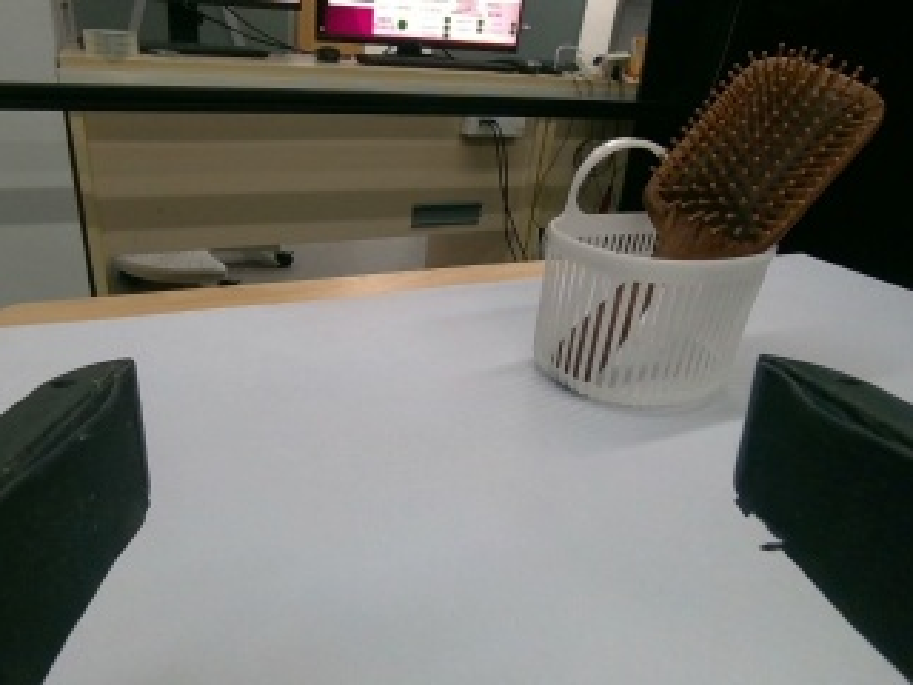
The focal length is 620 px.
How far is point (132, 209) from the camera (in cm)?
138.3
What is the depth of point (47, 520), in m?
0.07
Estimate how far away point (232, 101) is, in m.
1.06
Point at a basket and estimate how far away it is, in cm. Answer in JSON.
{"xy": [640, 315], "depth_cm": 33.6}
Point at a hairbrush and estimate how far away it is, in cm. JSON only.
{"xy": [783, 124], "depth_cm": 34.6}
